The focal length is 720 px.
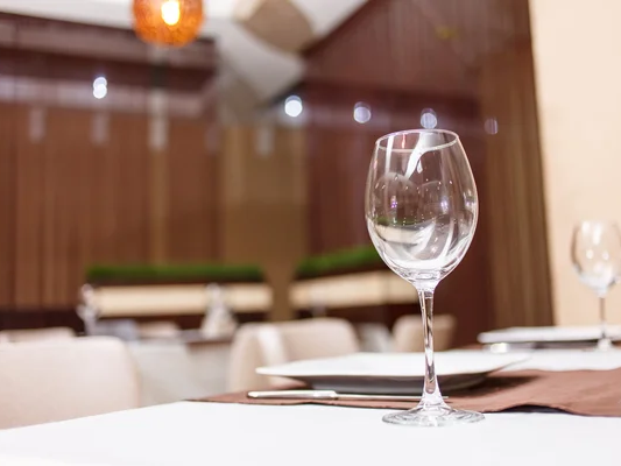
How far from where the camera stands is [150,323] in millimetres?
5821

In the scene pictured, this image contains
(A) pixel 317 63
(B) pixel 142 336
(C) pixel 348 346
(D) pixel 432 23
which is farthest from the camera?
(A) pixel 317 63

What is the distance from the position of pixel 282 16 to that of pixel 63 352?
228 inches

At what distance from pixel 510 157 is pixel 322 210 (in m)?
3.60

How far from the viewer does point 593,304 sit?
6.93ft

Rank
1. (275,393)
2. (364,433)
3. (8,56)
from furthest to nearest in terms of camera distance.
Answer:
(8,56)
(275,393)
(364,433)

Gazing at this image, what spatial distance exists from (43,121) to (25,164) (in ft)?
1.49

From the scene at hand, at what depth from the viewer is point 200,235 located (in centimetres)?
736

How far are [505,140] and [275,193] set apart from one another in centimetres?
430

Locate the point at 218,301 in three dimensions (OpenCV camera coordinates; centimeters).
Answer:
(-52, 39, 406)

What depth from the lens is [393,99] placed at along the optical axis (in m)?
5.57

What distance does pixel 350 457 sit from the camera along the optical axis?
1.41 feet

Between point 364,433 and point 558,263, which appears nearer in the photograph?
point 364,433

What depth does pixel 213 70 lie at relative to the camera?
7.29 m

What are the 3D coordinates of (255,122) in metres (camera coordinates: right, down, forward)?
(-0.60, -1.21, 7.87)

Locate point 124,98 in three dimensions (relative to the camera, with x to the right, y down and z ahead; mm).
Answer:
(-1843, -1331, 7085)

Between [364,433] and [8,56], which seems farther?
[8,56]

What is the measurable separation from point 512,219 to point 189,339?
180 cm

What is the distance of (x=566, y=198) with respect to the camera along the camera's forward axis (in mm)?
2156

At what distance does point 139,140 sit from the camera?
7144 millimetres

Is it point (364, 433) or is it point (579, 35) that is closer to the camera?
point (364, 433)

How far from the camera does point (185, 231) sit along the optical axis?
728cm

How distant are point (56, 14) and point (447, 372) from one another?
6494 millimetres
